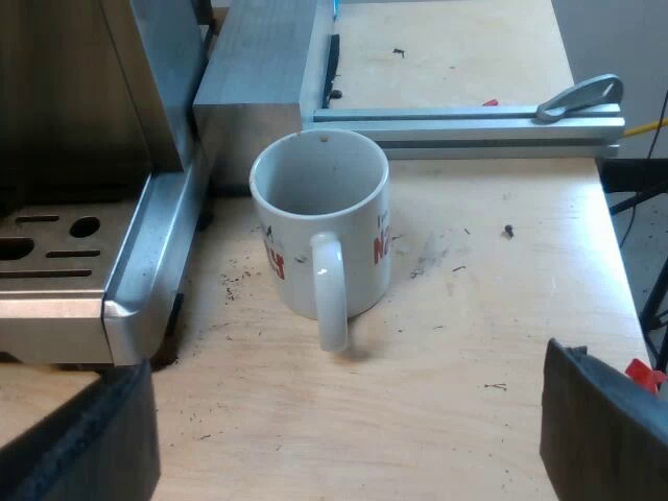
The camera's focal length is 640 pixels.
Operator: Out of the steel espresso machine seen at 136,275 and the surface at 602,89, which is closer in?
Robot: The steel espresso machine seen at 136,275
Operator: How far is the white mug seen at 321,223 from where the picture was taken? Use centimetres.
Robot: 35.4cm
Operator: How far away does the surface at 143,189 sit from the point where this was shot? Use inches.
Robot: 17.1in
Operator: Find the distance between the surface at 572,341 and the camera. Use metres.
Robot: 0.395m
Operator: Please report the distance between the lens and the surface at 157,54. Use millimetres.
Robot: 406mm
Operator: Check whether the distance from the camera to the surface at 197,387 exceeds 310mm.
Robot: Yes
